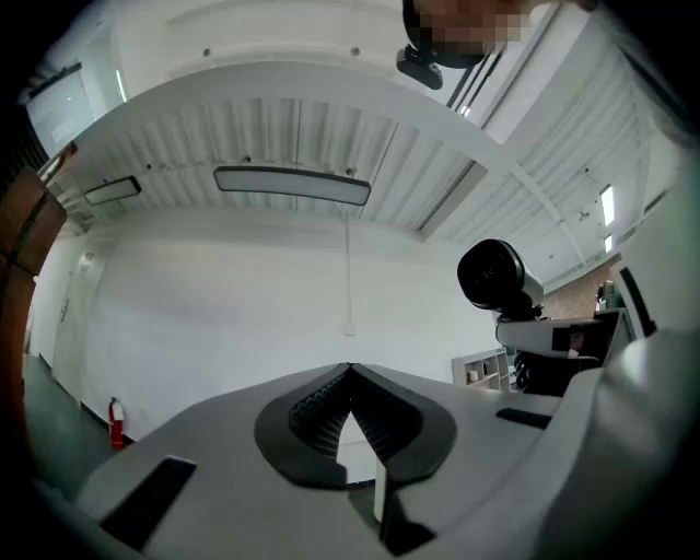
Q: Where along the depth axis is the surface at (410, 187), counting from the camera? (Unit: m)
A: I'd estimate 1.434 m.
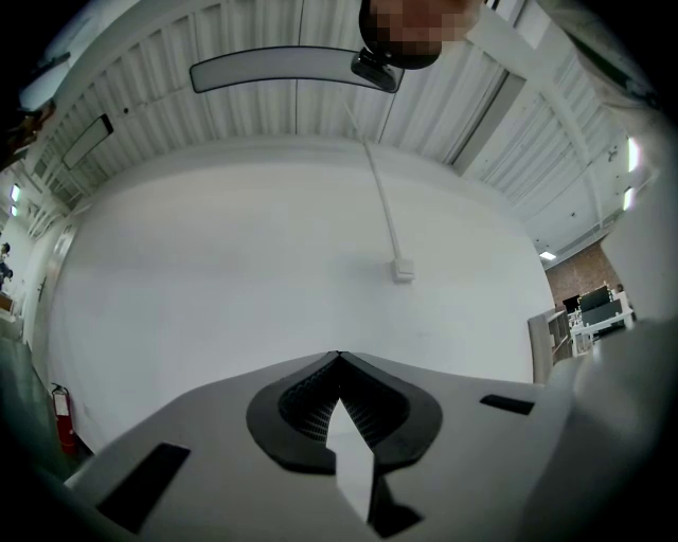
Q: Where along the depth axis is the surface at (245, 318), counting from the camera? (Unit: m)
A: I'd estimate 0.468 m.
